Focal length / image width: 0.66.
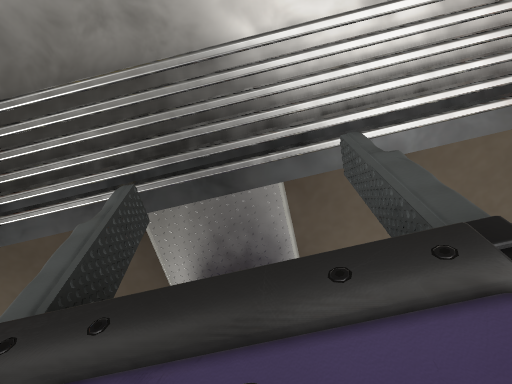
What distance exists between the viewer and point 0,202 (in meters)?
0.47

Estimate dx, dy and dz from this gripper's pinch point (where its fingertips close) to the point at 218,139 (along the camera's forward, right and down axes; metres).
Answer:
(0.300, -0.045, -0.068)

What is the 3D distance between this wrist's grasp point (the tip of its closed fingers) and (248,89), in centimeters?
26.9

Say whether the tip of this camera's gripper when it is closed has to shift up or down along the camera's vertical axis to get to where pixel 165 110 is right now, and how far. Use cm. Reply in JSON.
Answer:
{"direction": "up", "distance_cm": 9.6}

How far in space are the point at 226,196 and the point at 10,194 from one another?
0.75m

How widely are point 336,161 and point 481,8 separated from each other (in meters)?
0.25

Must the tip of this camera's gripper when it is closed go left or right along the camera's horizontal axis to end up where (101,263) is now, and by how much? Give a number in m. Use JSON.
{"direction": "left", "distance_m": 0.052}

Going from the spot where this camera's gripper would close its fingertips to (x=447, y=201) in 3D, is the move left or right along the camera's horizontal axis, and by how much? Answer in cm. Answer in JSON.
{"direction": "right", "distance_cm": 6.4}

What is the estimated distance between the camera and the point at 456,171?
1386 mm

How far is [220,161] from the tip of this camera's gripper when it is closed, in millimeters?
295

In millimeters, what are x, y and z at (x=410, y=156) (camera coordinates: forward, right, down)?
(1349, 610, -140)

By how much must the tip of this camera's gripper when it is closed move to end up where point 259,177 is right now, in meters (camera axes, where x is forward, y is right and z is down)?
(0.327, 0.013, -0.015)

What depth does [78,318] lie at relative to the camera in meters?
0.07

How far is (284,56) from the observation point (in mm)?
409

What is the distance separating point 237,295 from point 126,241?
0.10 metres

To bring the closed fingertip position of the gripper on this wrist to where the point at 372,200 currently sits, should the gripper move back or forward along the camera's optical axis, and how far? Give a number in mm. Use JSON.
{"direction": "back", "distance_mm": 43}

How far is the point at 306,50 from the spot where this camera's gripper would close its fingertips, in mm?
283

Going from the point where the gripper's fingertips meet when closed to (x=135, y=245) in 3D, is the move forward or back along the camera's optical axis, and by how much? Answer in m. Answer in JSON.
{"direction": "back", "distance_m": 0.018}

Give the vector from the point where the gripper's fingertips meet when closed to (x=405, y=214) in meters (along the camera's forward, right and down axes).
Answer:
(-0.077, 0.055, 0.014)

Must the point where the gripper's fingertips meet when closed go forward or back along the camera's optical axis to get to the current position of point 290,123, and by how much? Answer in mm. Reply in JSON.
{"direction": "forward", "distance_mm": 273}
